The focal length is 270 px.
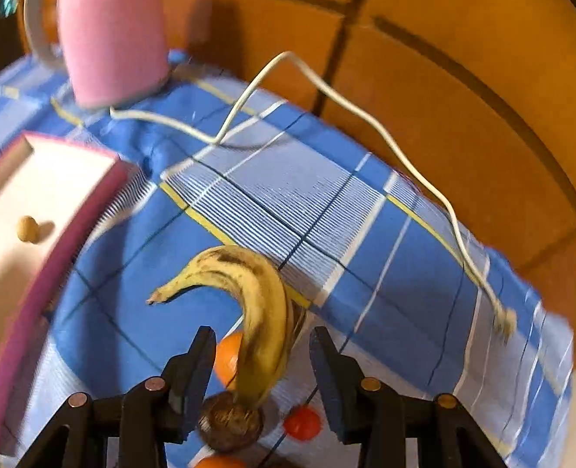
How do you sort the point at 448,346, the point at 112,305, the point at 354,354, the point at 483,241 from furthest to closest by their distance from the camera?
the point at 483,241 > the point at 448,346 > the point at 354,354 > the point at 112,305

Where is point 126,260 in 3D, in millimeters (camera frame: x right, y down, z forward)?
(-124, 18, 178)

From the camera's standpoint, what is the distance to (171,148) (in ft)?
0.787

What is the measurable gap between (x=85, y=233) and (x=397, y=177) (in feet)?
1.071

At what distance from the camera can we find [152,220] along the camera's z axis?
0.199 metres

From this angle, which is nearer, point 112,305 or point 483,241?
point 112,305

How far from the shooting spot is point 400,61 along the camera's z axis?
23.9cm

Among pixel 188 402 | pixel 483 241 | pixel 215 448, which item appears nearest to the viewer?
pixel 188 402

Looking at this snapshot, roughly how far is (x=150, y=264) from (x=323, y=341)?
0.483 ft

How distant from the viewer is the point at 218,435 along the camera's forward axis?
123 millimetres

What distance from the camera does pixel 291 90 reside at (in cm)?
34.3

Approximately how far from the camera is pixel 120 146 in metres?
0.232

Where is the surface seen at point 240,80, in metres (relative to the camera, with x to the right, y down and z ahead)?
(-0.066, -0.238, 0.358)

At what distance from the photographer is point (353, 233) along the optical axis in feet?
0.811

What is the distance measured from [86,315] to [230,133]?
0.229m

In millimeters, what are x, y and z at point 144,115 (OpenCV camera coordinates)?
(-161, -143, 256)

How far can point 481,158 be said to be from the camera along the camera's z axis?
9.93 inches

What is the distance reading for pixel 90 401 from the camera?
5.3 cm

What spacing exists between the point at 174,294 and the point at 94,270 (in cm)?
6.6

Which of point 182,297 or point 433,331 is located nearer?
point 182,297

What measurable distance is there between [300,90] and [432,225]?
246 mm

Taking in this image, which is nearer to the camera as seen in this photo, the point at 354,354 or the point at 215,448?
the point at 215,448

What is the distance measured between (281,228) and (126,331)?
0.151 meters
